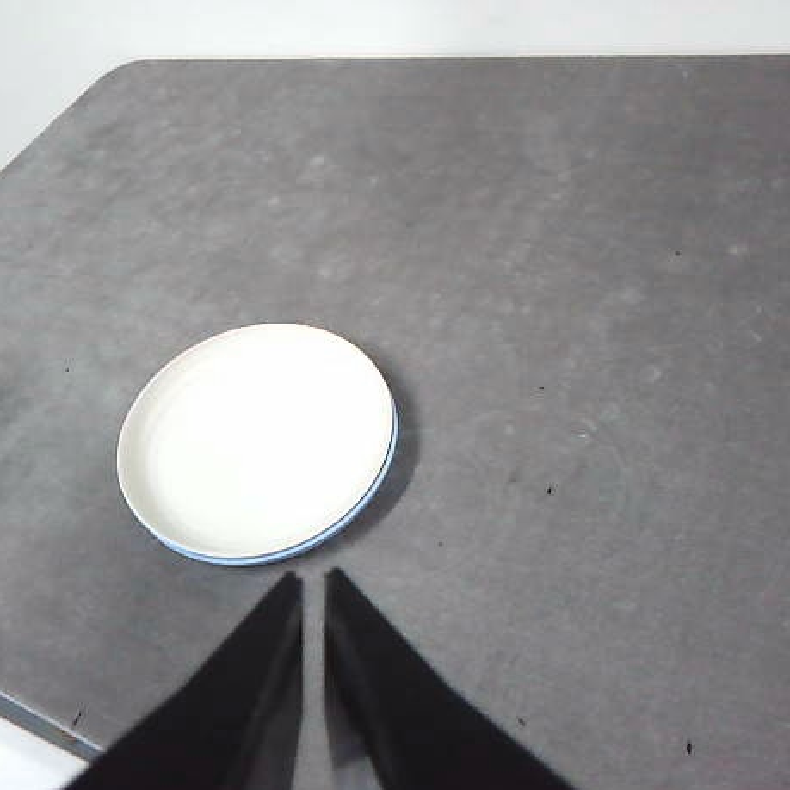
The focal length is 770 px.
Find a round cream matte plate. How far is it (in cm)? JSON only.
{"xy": [255, 446], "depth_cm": 57.2}
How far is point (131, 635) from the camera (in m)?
0.512
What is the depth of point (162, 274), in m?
0.752
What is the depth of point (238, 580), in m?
0.517
